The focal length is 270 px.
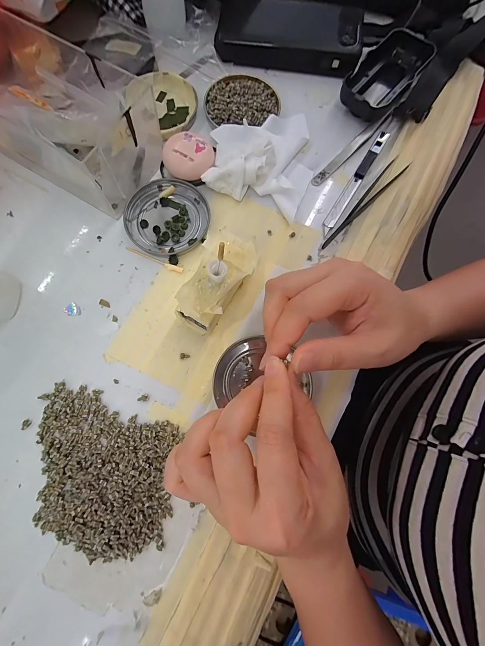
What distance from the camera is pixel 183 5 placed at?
0.941ft

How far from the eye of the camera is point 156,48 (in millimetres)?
294

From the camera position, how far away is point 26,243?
0.24m

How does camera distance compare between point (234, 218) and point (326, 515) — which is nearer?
point (326, 515)

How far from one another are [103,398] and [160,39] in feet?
1.27

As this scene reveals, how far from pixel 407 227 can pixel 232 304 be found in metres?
0.19

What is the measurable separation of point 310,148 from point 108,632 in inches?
17.64

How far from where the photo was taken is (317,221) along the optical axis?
27.1cm

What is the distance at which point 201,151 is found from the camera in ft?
0.83

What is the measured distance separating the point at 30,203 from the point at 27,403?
0.19 m

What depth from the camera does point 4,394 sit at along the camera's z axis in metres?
0.21

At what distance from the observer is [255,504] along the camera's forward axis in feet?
0.42

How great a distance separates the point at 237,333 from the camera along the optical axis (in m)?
0.24

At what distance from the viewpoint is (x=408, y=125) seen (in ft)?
0.98

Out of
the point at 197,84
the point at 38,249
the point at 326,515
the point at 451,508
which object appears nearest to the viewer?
the point at 326,515

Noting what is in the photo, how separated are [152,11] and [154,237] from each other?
253 mm

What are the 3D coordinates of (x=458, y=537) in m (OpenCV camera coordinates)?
(0.129, 0.130, 0.175)

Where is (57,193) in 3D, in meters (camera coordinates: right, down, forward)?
(-0.186, -0.130, 0.255)

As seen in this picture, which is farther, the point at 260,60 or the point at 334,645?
the point at 260,60

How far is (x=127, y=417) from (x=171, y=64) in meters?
0.38

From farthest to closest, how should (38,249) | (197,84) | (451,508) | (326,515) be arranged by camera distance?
(197,84), (38,249), (451,508), (326,515)

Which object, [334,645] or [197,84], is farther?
[197,84]

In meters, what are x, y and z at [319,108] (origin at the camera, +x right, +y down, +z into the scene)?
(0.083, -0.237, 0.307)
